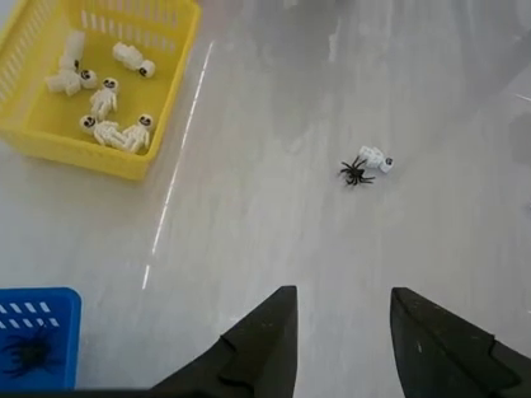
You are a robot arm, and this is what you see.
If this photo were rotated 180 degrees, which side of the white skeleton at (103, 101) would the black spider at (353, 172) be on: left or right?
Left
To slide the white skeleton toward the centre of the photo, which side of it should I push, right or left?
Left
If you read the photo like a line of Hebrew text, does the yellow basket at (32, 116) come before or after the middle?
After
